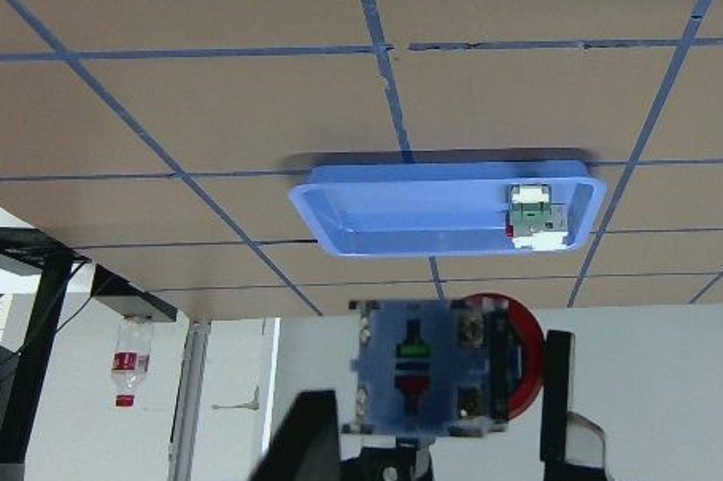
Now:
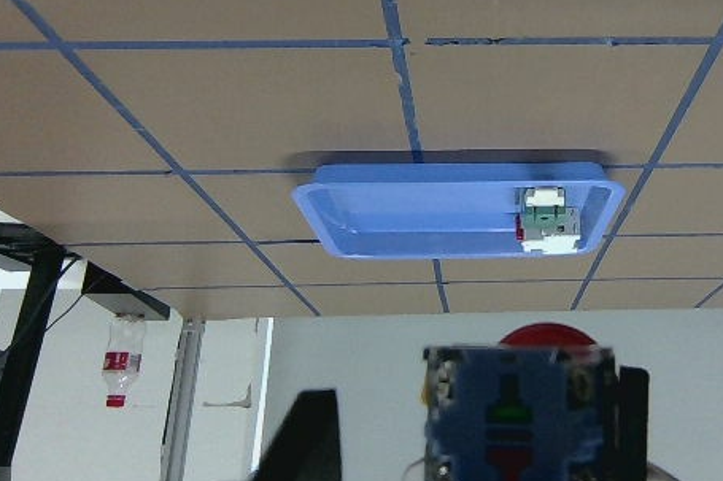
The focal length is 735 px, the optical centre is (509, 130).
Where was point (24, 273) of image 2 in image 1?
[35, 277]
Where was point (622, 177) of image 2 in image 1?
[605, 173]
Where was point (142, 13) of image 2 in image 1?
[141, 24]
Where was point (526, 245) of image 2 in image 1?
[516, 241]
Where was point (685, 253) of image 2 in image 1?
[674, 248]
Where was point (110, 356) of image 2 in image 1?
[119, 357]
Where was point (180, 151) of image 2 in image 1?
[181, 155]
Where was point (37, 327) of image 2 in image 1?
[47, 329]
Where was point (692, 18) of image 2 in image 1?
[657, 21]
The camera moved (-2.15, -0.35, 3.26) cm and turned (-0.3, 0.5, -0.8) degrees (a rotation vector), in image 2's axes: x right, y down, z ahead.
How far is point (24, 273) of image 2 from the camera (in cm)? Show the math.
In image 1: (35, 277)
Lens distortion: small
Corrected for the turn = (35, 277) rotated by (0.3, -0.5, 0.8) degrees = (24, 267)
Parallax in y = 267 - 273 = -6 px, too small to triangulate
Depth ~ 121.4 cm
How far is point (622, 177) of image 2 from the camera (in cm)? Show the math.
In image 1: (605, 173)
Lens distortion: small
Corrected for the turn = (605, 173) rotated by (0.3, -0.5, 0.8) degrees = (598, 170)
Parallax in x = 598 - 622 = -24 px
Pixels from centre = 598 - 509 = 89 px
Depth = (focal length * move right - pixels from centre * move ahead) / parallax = (735 * (-2.15) - 89 * 3.26) / (-24) = (-1580.25 - 290.14) / (-24) = -1870.39 / (-24) = 77.9 cm
